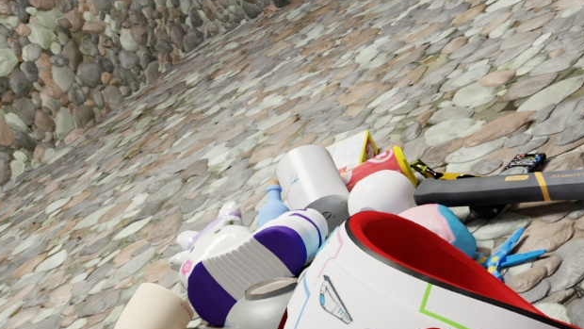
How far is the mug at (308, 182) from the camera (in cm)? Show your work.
Endpoints: (292, 149), (333, 230)
True span ~ 12.7 cm
Span in pixels = sqrt((333 - 292)**2 + (230 - 149)**2) = 91 px
Focal length ~ 860 px
Distance from the camera = focal length * true span / span in pixels = 860 * 12.7 / 91 = 120.0 cm
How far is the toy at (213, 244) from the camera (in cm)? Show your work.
Endpoints: (170, 263), (239, 206)
True span ~ 13.4 cm
Span in pixels = sqrt((239 - 170)**2 + (263 - 206)**2) = 89 px
Distance from the camera = focal length * true span / span in pixels = 860 * 13.4 / 89 = 129.5 cm
